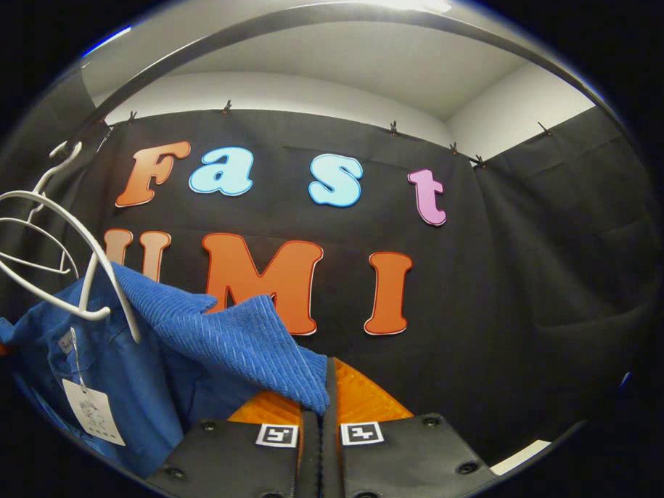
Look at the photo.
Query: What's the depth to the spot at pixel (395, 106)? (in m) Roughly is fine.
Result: 1.89
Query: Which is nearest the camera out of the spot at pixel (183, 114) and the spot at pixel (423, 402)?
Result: spot at pixel (423, 402)
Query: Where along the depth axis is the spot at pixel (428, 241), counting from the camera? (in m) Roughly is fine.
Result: 0.79
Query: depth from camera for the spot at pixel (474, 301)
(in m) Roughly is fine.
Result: 0.77
